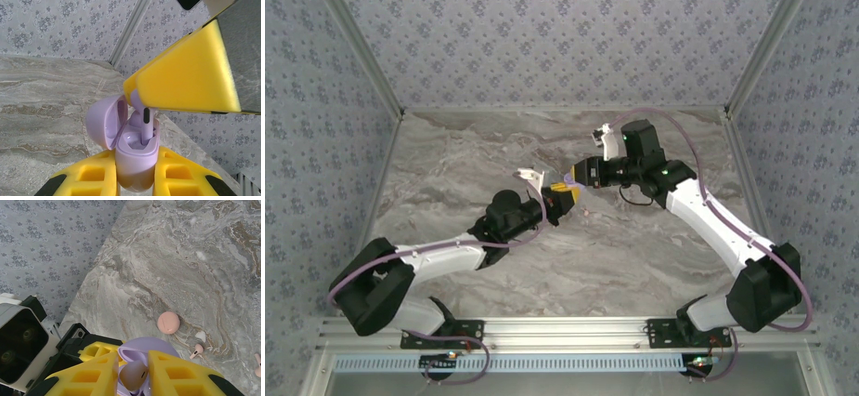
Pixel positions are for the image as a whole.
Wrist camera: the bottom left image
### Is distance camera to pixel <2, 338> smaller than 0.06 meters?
No

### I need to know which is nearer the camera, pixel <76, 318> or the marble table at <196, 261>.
The marble table at <196, 261>

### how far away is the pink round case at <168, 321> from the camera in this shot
Approximately 34 centimeters

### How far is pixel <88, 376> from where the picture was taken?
Approximately 7 centimeters

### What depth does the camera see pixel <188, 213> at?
Approximately 42 centimeters

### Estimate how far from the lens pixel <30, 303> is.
Approximately 13 centimeters

